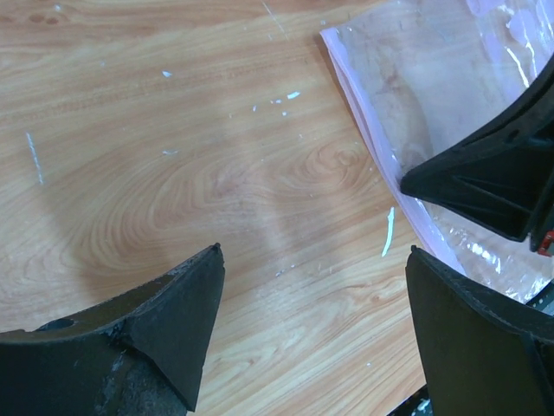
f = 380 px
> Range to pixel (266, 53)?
Approximately 8.6 inches.
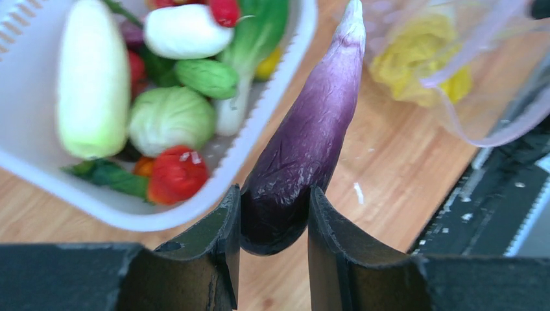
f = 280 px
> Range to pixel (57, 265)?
Approximately 1.3 inches.
